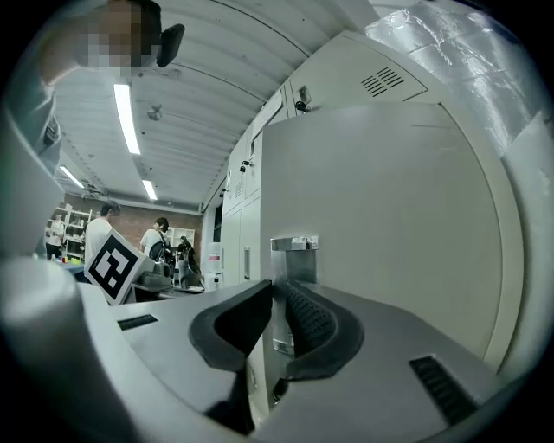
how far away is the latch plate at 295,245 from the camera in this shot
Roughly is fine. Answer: about 11 cm
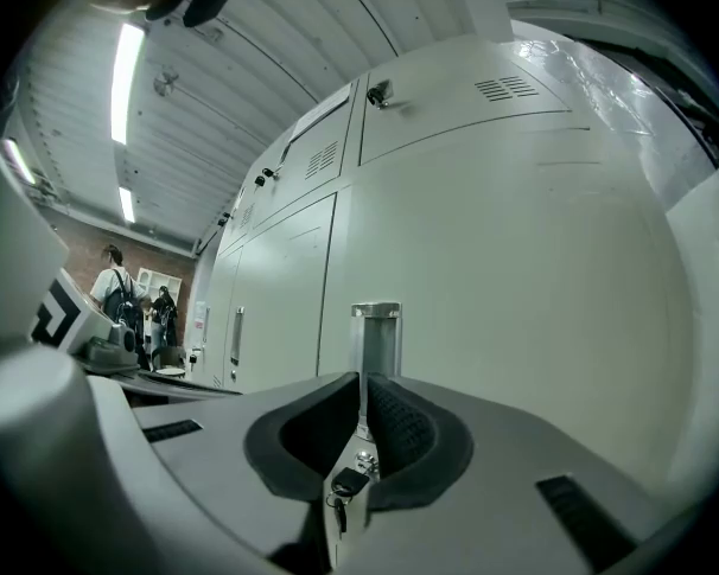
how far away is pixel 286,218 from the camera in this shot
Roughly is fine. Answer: about 27 cm
